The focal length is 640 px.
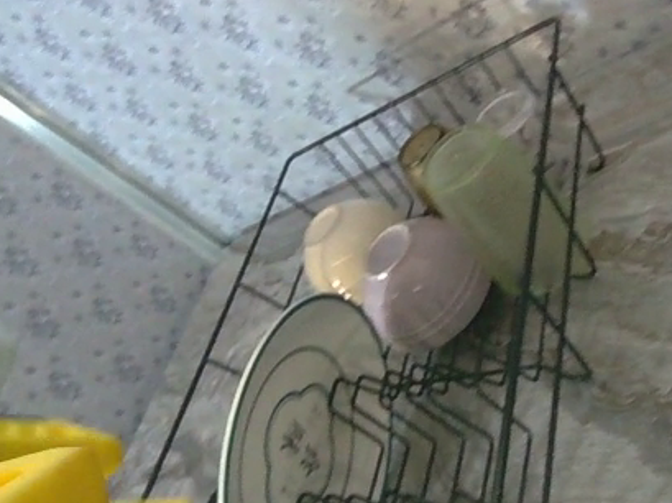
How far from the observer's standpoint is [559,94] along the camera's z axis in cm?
61.1

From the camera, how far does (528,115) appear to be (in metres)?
0.46

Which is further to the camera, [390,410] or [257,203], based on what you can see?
[257,203]

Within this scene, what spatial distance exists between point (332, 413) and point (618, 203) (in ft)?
0.87

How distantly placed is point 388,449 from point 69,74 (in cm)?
66.2

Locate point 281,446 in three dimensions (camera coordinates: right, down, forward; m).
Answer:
(-0.033, 0.121, 0.408)

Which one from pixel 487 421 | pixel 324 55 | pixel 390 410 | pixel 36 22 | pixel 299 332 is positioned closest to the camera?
pixel 299 332

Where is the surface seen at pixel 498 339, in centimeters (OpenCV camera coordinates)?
(12.7, 6.8, 49.0)

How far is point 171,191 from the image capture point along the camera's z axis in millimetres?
1027

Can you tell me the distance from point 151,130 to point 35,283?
0.837 feet

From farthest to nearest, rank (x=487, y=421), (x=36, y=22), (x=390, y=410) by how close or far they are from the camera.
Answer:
(x=36, y=22), (x=390, y=410), (x=487, y=421)

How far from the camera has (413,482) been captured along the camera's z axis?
1.552ft

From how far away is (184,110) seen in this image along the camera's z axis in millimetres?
862

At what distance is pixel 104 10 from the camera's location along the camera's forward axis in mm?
762

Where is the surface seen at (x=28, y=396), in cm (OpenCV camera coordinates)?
(-38.6, 18.3, 86.6)

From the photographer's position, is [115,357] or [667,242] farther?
[115,357]

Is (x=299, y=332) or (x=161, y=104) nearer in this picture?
(x=299, y=332)

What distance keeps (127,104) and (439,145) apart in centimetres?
58.0

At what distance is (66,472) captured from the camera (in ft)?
0.30

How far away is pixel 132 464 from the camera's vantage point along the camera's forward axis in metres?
0.84

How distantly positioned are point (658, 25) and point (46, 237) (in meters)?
0.81

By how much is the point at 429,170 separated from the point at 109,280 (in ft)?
2.20

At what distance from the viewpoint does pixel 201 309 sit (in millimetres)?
966
